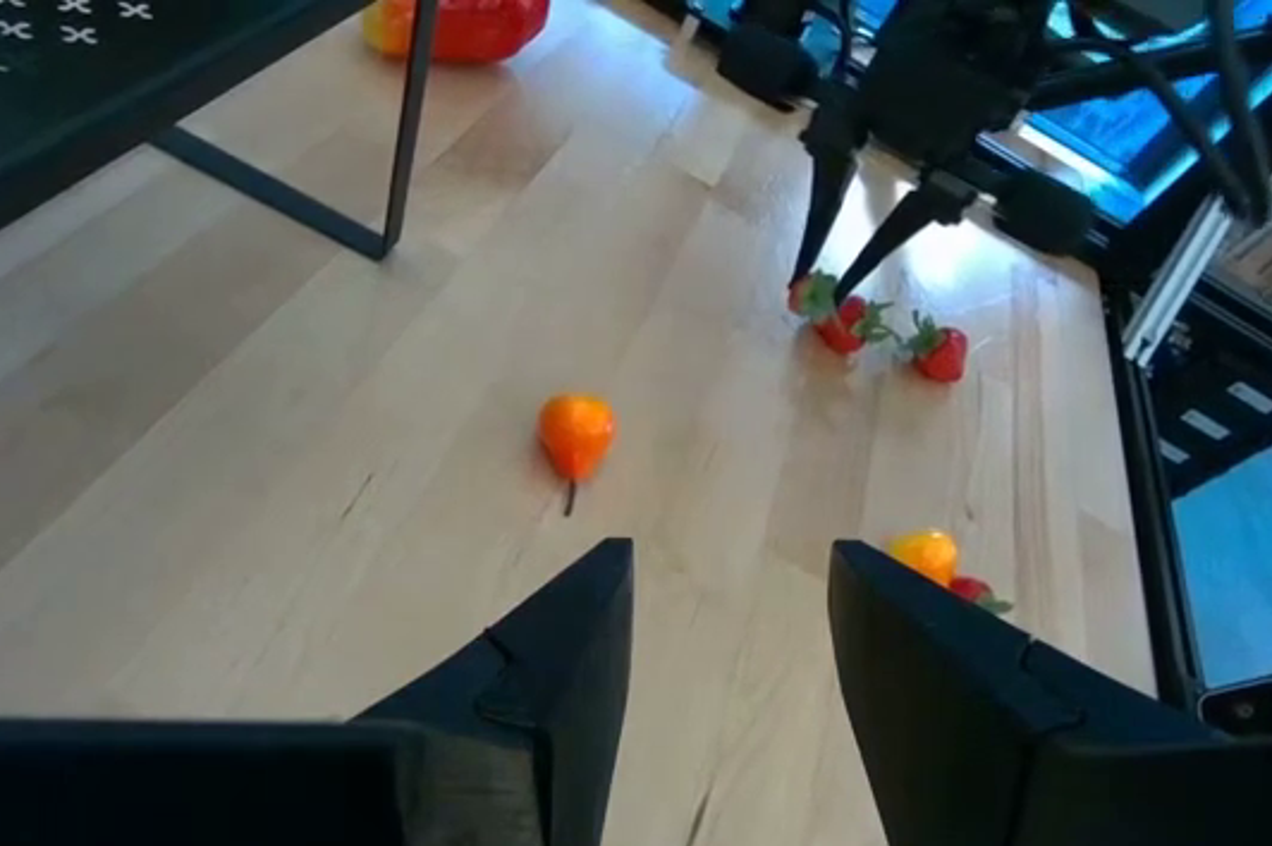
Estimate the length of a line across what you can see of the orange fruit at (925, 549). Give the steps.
Actual span ≈ 2.7 cm
Edge pixels: (902, 536), (954, 566)
Span in pixels = √((954 − 902)² + (566 − 536)²) = 60 px
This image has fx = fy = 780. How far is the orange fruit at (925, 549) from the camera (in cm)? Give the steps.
Depth = focal length × actual span / span in pixels = 780 × 2.7 / 60 = 35.1 cm
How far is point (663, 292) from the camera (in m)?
0.429
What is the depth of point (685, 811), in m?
0.275
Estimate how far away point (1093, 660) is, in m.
0.397
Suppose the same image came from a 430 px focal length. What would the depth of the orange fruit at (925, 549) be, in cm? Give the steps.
Depth = focal length × actual span / span in pixels = 430 × 2.7 / 60 = 19.4 cm
